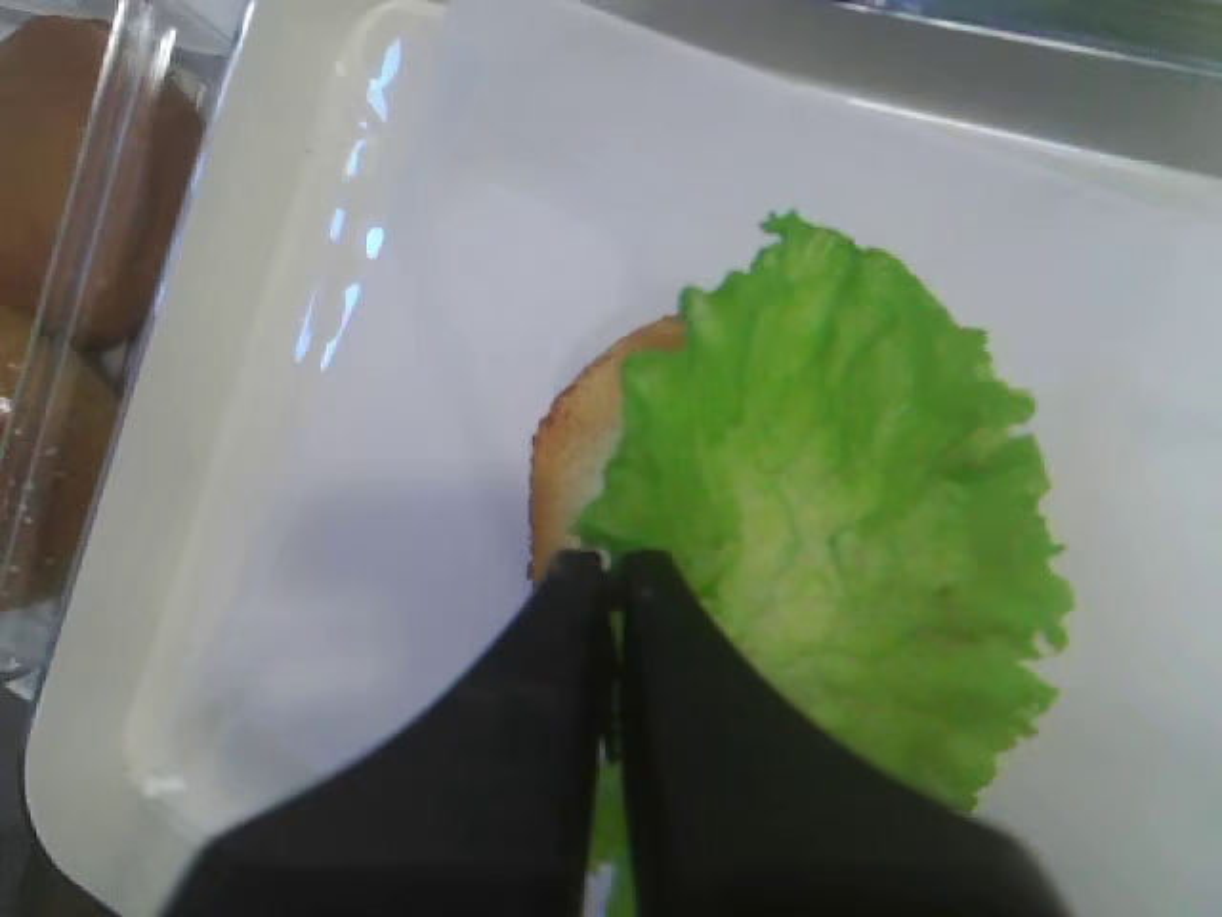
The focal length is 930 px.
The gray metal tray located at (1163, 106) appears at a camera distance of 170 mm.
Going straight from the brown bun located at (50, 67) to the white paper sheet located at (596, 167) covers 159 mm.
